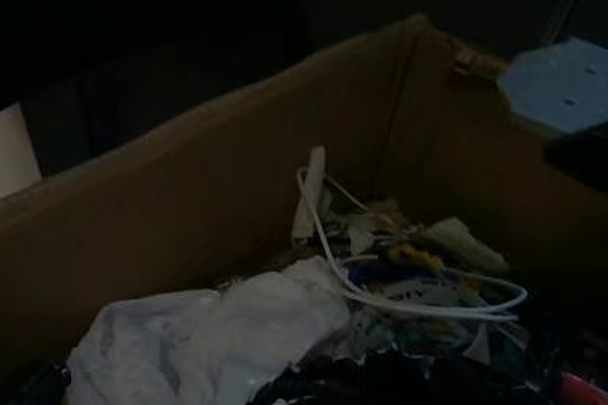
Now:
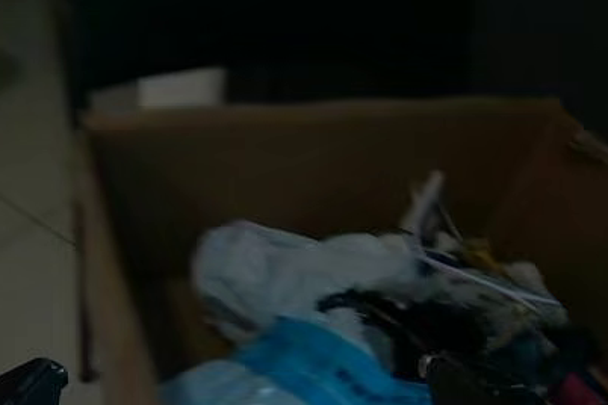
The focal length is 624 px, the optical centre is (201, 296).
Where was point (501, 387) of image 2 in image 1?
on the gripper
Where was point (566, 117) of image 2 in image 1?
[441, 35]
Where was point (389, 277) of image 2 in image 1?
[322, 336]
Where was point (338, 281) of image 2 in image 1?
[261, 366]
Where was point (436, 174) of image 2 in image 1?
[316, 151]
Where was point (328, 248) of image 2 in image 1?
[232, 311]
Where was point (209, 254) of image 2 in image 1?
[84, 387]
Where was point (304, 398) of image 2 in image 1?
out of view
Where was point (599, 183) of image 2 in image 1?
[505, 108]
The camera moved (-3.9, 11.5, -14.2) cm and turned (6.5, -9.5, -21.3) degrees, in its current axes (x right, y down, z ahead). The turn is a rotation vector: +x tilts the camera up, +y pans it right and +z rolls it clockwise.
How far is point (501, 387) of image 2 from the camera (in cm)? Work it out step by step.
Match in image 1: it moves with the camera, so can't triangulate
Estimated depth ~ 8.4 cm
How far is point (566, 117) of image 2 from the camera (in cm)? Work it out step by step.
Match in image 1: (441, 35)
Lens distortion: small
Corrected for the turn = (441, 35) rotated by (-6.5, 9.5, 21.3) degrees = (630, 222)
Parallax in y = 222 - 117 = 105 px
Pixels from centre = 222 - 296 = -74 px
Depth = (focal length * move down - pixels from centre * move ahead) / parallax = (624 * 11.5 - (-74) * (-14.2)) / 105 = (7176 - 1050.8) / 105 = 6125.2 / 105 = 58.3 cm
